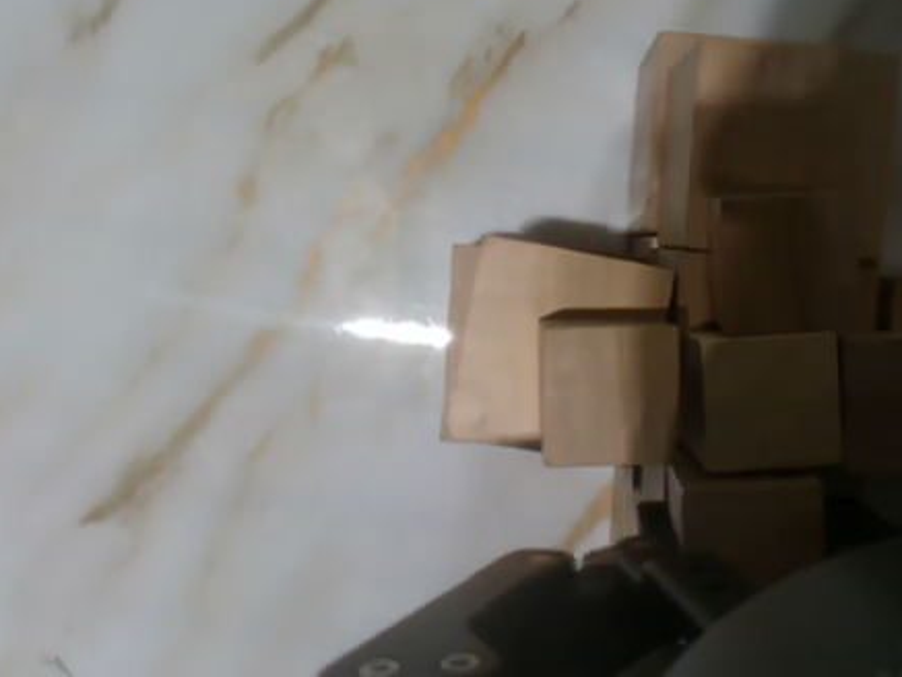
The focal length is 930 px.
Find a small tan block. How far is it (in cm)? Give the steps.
Location: (760, 378)
Edges: (686, 402), (839, 402)
Size in pixels = 839 - 686 = 153 px
Real size ≈ 3.3 cm
Depth = focal length * real size / size in pixels = 930 * 3.3 / 153 = 20.1 cm
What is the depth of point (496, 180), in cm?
32.9
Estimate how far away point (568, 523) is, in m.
0.339
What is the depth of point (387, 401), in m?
0.332
